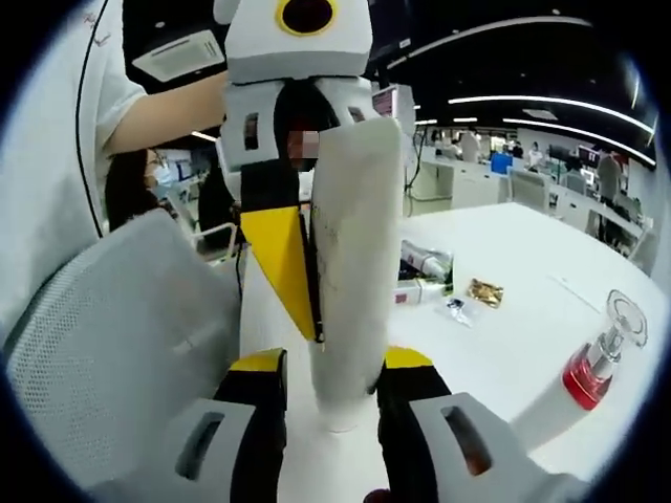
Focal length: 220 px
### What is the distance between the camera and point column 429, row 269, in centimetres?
35.2 centimetres

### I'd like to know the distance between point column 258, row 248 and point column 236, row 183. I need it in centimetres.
3.2 centimetres

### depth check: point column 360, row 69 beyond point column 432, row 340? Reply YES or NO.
NO

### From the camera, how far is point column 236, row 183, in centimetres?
8.1 centimetres

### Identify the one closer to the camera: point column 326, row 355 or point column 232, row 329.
point column 326, row 355

